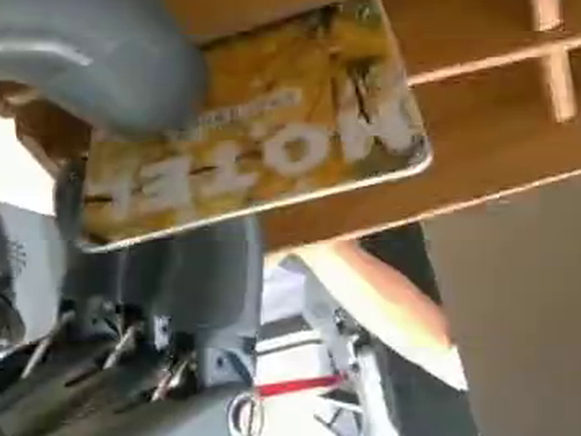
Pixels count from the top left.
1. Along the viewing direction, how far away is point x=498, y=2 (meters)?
0.159 m
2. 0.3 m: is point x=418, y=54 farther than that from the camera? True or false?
false
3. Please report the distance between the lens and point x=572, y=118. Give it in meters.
0.171 m
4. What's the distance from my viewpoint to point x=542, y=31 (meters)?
0.152 m
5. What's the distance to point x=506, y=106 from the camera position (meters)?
0.177 m
